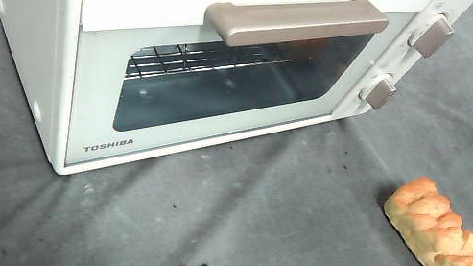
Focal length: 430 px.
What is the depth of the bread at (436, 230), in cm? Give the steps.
True span ≈ 5.4 cm
Opposite edges: (411, 250), (457, 215)
Span in pixels = sqrt((457 - 411)^2 + (250 - 215)^2) = 58 px
Depth = focal length * true span / span in pixels = 430 * 5.4 / 58 = 40.0 cm
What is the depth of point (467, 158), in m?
0.575
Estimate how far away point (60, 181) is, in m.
0.381
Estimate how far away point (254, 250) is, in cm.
40.0
